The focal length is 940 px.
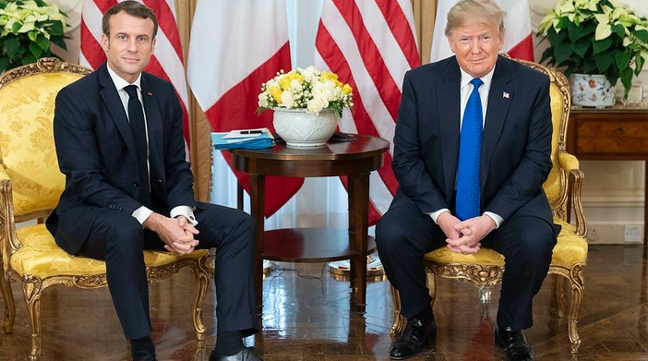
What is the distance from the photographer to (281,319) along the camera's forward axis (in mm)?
4164

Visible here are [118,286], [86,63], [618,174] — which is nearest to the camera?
[118,286]

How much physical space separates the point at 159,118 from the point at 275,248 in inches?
38.7

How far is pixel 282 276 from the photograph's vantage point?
16.3ft

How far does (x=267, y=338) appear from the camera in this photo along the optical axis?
12.8ft

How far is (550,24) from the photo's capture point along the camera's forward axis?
514 cm

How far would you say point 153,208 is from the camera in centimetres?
369

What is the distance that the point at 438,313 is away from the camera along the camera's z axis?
4.28 m

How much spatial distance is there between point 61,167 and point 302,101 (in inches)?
42.8

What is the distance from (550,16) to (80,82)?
2765 millimetres

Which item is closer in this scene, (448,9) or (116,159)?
(116,159)

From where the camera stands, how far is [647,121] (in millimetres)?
5163

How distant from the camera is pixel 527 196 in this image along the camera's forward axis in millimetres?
3645

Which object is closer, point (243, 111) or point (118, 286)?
point (118, 286)

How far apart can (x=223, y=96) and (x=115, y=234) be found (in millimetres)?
1695

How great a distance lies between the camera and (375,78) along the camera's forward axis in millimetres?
4884

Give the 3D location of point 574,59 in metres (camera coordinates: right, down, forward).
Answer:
(1.37, -0.66, 5.12)

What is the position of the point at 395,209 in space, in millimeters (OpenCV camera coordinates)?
(286, 114, 3756)

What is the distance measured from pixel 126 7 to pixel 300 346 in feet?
4.90

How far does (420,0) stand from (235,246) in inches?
89.6

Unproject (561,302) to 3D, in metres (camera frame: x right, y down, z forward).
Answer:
(1.08, 0.55, 4.26)

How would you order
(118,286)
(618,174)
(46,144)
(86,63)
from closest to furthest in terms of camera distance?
(118,286)
(46,144)
(86,63)
(618,174)

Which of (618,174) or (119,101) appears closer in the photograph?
(119,101)
